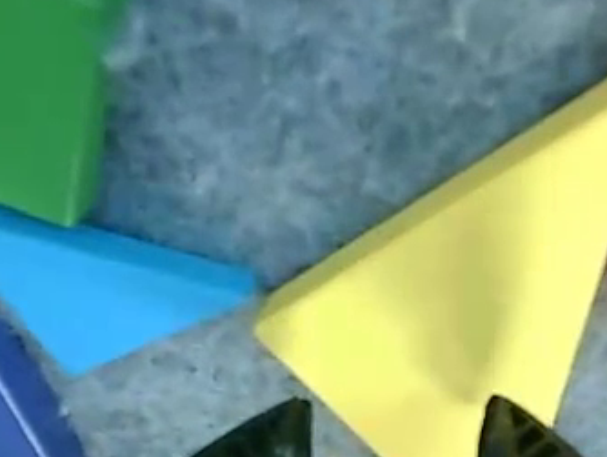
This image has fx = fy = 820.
Along the viewing direction, how far away is the point at (x=31, y=405)? Round it.
Answer:
15 cm
What distance separates the point at (x=8, y=184) from the camera? Round it.
Answer:
12 cm
In the actual world, the point at (x=297, y=122) is how far from the point at (x=31, y=405)? Round it.
Answer:
7 cm
Quick check: how far is the point at (x=33, y=139) from the point at (x=8, y=184)? Round it.
Answer:
1 cm
Could you estimate how far the point at (x=297, y=122) is from the camera? Round it.
Answer:
12 cm
What depth would a depth sensor at the camera report for the point at (x=213, y=79)? Round it.
Answer:
12 cm
Range to the point at (x=95, y=162)? Round it.
Answer:
12 cm
